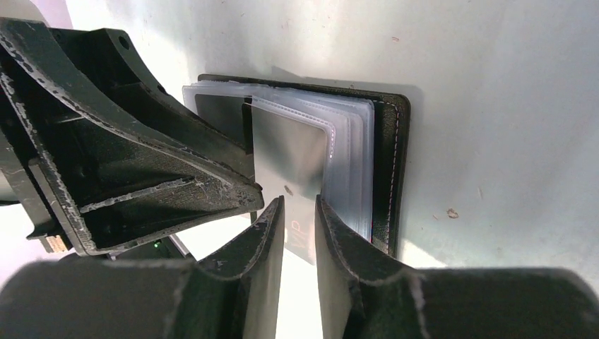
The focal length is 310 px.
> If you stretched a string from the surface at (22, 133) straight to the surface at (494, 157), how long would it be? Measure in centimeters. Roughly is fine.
They're about 18 cm apart.
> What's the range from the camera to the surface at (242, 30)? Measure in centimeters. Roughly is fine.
It's 17 cm away.
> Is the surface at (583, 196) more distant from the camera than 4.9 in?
No.
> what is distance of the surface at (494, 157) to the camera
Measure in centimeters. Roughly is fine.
The camera is 10 cm from the surface at (494, 157).
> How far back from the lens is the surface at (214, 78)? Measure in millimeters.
Looks like 205 mm.
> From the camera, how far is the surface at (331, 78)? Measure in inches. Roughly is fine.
I'd say 5 in.
